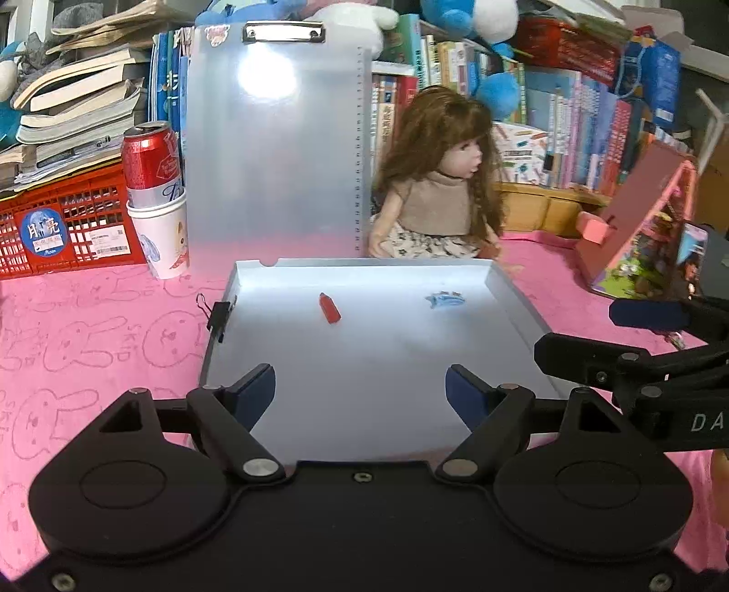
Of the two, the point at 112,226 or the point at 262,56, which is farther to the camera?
the point at 112,226

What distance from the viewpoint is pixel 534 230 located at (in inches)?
21.24

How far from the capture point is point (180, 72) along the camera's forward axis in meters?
0.299

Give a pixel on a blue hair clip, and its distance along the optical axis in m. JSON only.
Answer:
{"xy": [446, 300], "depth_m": 0.358}

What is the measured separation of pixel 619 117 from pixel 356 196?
1.954ft

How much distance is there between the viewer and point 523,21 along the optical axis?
0.444 metres

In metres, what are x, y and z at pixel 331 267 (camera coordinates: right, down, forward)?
(-0.033, -0.021, 0.364)

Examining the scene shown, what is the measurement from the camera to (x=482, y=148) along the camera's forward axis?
1.265 ft

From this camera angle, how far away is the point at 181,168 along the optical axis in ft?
1.124

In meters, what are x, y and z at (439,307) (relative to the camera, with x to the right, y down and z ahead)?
(0.082, 0.022, 0.355)

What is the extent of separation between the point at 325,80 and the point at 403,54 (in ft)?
0.482

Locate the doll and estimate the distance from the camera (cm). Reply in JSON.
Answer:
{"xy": [439, 182], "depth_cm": 39.3}

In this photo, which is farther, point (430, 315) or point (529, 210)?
point (529, 210)

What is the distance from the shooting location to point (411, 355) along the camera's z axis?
0.979ft

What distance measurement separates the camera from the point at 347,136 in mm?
376

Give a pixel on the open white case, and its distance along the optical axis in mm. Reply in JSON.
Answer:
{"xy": [496, 275], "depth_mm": 382}

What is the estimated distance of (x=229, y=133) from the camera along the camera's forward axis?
34.5cm

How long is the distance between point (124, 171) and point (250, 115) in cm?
15.8

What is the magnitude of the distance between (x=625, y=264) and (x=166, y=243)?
602 mm

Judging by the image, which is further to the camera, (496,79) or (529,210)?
(529,210)
